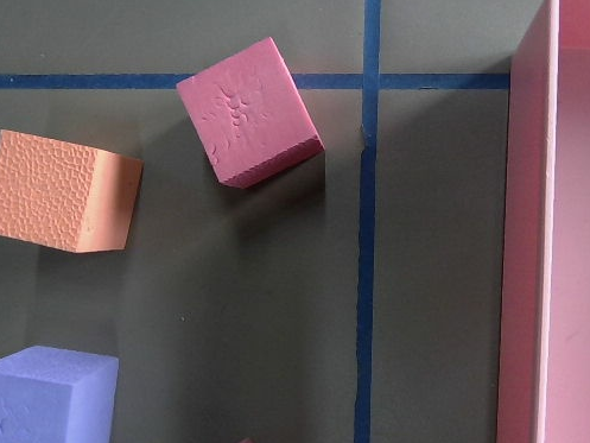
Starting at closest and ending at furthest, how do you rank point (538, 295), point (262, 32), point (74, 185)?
point (538, 295)
point (74, 185)
point (262, 32)

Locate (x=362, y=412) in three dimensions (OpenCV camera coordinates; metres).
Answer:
(0.044, 0.123, 0.354)

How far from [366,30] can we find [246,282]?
18.3 cm

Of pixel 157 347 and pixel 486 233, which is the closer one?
pixel 486 233

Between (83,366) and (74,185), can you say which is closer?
(74,185)

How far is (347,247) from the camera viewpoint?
1.165ft

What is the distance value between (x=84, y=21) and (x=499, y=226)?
1.015ft

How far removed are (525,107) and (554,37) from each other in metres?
0.056

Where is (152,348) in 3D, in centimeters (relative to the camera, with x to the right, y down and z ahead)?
(-9.5, 8.5, 37.2)

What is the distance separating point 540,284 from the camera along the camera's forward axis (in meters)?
0.244

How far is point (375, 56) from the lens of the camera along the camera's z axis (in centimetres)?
35.2

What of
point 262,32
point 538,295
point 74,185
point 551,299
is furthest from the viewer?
point 262,32

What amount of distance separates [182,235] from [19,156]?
107 mm

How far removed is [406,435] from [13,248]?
29.1cm

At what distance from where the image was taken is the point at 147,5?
0.372 meters

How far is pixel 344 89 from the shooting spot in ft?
1.165

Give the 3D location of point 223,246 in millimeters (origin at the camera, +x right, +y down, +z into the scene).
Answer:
(-47, 16, 365)

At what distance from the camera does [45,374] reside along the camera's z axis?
329 mm

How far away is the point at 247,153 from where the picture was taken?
304mm

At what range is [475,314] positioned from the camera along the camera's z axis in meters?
0.345

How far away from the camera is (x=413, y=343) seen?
350mm

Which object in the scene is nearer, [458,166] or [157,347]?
[458,166]

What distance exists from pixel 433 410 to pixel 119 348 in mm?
210
